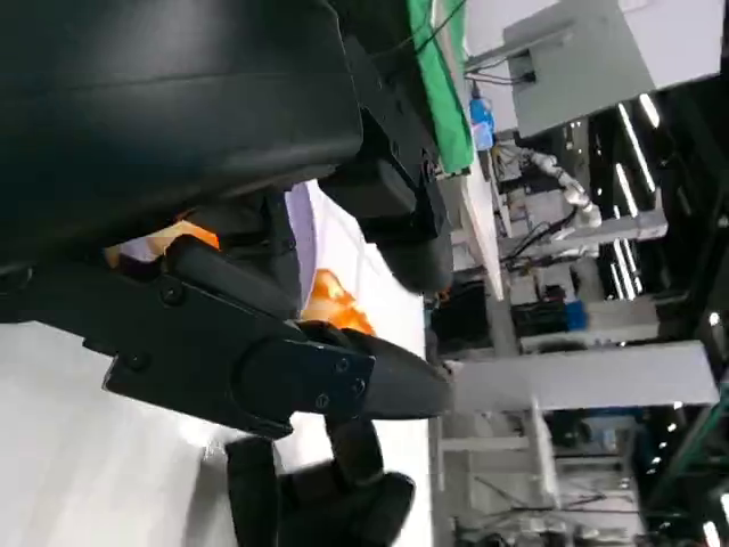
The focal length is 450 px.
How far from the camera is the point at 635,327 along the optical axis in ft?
14.99

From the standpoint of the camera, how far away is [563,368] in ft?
11.03

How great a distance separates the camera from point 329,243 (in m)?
0.50

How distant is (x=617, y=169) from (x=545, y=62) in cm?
408.2

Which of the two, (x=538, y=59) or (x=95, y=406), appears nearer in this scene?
(x=95, y=406)

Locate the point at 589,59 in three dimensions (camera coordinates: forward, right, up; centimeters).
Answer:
(127.6, 62.9, 62.2)

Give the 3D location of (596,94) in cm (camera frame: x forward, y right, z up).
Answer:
(122.2, 62.1, 50.0)

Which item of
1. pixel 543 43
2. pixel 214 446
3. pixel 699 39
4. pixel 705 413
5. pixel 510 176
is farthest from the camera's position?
pixel 705 413

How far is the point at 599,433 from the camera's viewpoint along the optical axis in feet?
14.22

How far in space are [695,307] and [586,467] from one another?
1.93 metres

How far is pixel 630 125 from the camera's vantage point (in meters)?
4.63

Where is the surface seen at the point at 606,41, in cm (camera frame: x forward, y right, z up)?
(126.9, 67.5, 67.1)

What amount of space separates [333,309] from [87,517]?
0.23 metres

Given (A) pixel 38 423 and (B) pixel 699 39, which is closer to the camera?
(A) pixel 38 423

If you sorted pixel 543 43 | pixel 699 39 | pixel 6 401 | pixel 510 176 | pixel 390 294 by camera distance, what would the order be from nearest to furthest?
pixel 6 401 < pixel 390 294 < pixel 543 43 < pixel 699 39 < pixel 510 176

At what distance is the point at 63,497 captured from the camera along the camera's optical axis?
19.4 centimetres

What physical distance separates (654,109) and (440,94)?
4710 mm

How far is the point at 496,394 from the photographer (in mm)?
3505

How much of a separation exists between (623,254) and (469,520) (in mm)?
3152

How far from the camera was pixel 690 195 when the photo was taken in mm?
4319

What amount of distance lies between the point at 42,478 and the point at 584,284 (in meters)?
5.28

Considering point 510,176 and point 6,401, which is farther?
point 510,176

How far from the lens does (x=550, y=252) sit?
2559 mm
